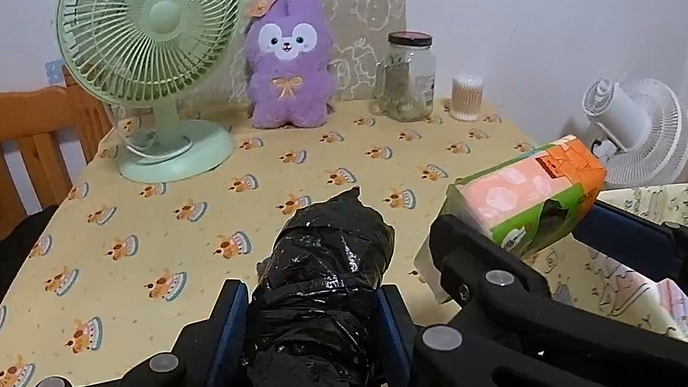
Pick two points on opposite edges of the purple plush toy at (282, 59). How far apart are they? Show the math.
Real size ≈ 12.7 cm
Endpoints: (249, 62), (329, 57)
Size in pixels = √((329 - 249)² + (62 - 57)²) = 80 px
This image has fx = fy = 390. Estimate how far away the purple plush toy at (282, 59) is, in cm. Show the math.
Distance = focal length · real size / size in pixels = 390 · 12.7 / 80 = 61.9 cm
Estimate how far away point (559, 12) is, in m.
0.64
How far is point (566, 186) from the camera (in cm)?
11.1
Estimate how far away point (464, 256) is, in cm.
10.1
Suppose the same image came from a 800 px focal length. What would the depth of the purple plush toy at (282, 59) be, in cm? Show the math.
Distance = focal length · real size / size in pixels = 800 · 12.7 / 80 = 127.0 cm
